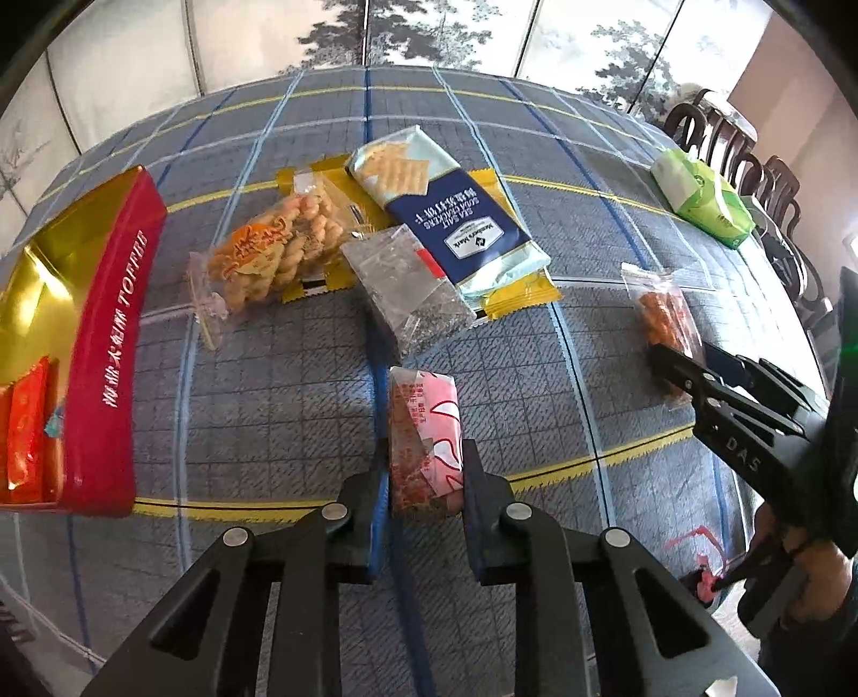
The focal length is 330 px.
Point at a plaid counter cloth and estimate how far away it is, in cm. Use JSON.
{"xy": [251, 431], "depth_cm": 13.2}
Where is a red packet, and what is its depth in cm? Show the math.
Position in the image: (424, 402)
Endpoints: (422, 371), (428, 512)
Size in the image = sqrt((428 - 422)^2 + (512 - 371)^2) = 141 px
True size ≈ 4.6 cm
Depth = focal length * true size / size in the image = 330 * 4.6 / 141 = 10.8 cm
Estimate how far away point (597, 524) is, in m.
0.13
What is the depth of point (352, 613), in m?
0.10
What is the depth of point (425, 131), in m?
0.25
